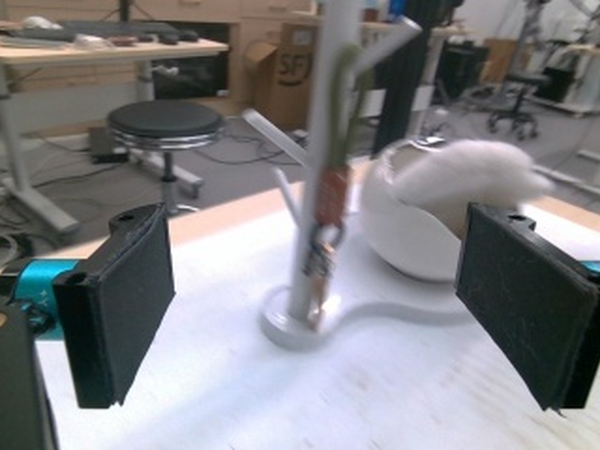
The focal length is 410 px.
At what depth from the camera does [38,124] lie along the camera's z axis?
150.1 centimetres

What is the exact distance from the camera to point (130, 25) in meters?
1.531

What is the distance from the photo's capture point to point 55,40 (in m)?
1.151

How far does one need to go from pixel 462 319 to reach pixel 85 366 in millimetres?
318

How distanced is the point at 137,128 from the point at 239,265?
29.92 inches

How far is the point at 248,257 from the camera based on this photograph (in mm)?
380

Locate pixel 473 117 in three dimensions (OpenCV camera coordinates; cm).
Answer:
(149.1, -93.0, 357.9)

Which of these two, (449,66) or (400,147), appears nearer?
(400,147)

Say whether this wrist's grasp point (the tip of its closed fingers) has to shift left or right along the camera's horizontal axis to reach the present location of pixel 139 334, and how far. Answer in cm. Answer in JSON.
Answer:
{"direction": "left", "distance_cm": 3.7}

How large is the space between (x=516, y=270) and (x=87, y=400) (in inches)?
3.48

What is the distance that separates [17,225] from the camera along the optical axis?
1.424 meters

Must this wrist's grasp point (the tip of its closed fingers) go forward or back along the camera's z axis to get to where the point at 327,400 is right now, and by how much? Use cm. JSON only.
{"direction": "forward", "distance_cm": 14.5}

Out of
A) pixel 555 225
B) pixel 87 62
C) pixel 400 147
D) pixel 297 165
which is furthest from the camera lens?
pixel 297 165

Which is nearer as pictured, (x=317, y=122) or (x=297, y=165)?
(x=317, y=122)

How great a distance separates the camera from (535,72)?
12.287ft

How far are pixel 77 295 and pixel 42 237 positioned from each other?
155.6 centimetres

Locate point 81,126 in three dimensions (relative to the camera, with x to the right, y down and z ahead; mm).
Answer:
(-1221, -549, 2203)

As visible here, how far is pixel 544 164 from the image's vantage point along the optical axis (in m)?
2.746

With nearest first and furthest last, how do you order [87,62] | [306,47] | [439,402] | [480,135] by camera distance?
[439,402]
[87,62]
[306,47]
[480,135]

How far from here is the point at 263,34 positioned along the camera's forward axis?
2.542m

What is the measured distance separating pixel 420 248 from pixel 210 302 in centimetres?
17.0

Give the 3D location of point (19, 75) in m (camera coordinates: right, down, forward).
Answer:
(-1.008, -0.536, 1.402)

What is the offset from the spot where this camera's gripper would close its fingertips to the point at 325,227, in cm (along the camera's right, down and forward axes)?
(1.2, -0.6, 14.5)

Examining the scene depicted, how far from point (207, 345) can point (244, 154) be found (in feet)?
6.768

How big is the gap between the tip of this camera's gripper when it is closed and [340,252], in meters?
0.276

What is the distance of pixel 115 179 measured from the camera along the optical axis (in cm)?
182.9

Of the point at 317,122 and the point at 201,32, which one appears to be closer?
the point at 317,122
